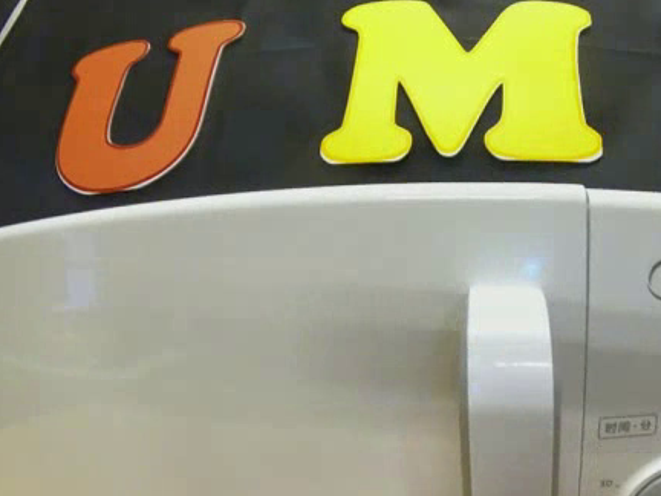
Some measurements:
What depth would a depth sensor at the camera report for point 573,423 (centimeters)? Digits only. 11.3
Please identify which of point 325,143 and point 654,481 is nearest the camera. point 654,481
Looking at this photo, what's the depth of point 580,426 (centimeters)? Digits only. 11.2
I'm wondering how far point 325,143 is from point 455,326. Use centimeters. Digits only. 50.7
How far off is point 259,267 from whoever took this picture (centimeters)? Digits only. 13.9
